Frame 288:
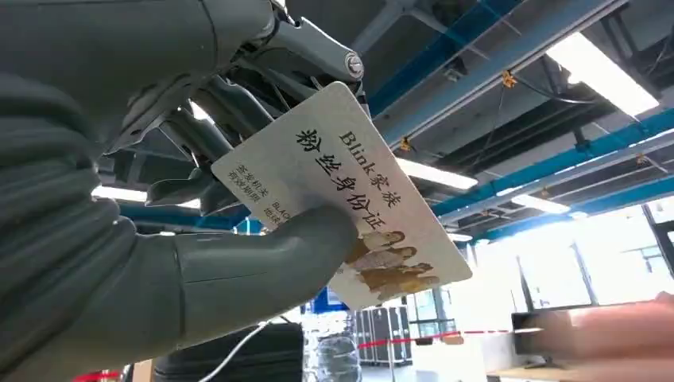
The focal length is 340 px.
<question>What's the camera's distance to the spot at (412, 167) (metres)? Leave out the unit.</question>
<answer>3.11</answer>
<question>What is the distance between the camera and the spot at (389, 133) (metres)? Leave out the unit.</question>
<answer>2.83</answer>
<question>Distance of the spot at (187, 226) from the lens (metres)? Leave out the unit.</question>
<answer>4.37</answer>
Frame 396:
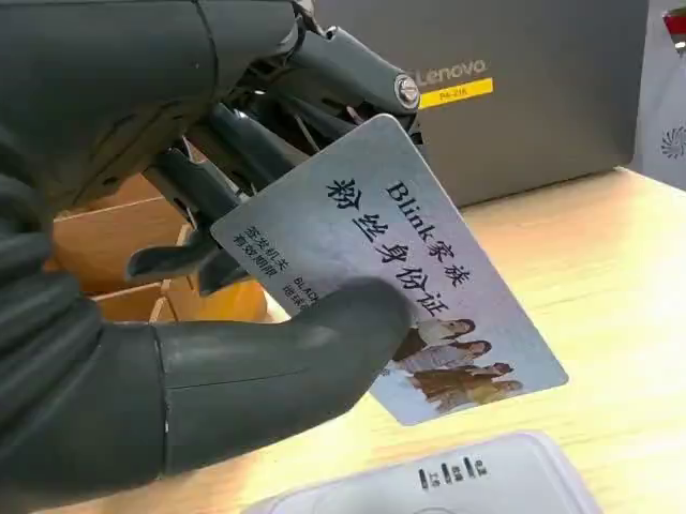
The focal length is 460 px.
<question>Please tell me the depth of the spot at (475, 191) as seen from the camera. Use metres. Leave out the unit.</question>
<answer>0.45</answer>
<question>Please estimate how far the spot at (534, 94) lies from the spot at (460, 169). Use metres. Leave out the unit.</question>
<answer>0.09</answer>
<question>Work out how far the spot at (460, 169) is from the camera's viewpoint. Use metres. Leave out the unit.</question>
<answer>0.44</answer>
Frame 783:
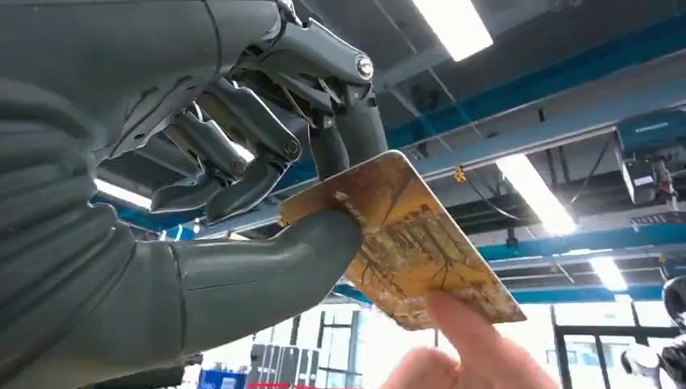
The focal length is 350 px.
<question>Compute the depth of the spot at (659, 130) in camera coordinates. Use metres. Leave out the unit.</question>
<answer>1.53</answer>
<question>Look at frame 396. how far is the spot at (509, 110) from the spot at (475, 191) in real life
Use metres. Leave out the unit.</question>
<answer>0.08</answer>
